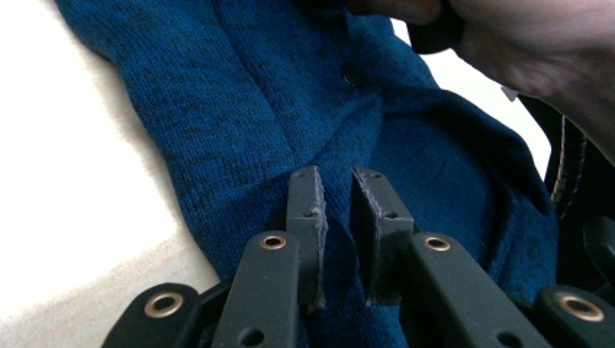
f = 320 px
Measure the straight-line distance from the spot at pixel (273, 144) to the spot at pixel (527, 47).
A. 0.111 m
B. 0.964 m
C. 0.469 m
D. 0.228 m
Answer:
A
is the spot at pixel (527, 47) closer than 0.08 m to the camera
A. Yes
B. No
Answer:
B
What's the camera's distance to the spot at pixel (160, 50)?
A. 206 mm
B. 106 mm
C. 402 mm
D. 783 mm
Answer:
B
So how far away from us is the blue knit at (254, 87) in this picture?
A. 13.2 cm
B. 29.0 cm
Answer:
A
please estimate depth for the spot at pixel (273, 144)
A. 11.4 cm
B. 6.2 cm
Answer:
A
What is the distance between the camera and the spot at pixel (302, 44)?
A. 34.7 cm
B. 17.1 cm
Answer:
B
